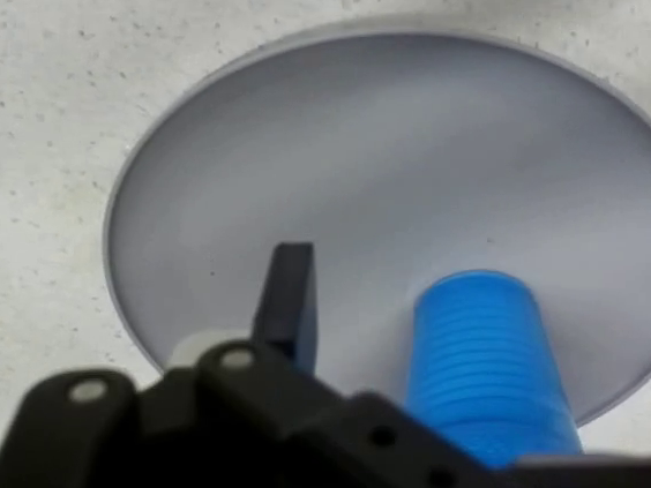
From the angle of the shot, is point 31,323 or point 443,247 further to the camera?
point 31,323

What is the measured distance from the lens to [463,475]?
8.5 cm

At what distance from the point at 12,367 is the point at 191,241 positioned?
0.144 m

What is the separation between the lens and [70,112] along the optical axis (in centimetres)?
34.5

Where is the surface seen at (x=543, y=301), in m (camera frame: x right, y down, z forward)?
(0.102, 0.027, 0.391)

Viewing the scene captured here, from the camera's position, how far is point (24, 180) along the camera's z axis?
1.222 ft

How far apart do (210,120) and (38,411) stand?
235 millimetres

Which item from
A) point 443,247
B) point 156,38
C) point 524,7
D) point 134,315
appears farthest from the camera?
point 134,315

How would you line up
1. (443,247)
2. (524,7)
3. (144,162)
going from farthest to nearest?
(443,247) → (144,162) → (524,7)

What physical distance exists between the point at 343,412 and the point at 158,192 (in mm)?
276

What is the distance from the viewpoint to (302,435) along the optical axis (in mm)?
96

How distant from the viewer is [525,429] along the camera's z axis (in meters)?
0.308

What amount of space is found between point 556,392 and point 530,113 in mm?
111

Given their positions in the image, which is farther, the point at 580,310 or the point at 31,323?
the point at 31,323

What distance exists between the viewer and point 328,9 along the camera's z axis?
0.304 metres

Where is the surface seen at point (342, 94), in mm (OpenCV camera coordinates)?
(7, -58, 323)

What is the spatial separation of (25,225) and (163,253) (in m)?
0.063

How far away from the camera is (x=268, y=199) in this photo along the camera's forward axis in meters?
0.364

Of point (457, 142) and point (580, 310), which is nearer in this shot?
point (457, 142)

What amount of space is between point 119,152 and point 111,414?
0.265 metres

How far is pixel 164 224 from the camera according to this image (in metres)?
0.375

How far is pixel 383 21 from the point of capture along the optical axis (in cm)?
30.5

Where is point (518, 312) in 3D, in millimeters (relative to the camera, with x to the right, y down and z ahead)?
(84, 30, 365)
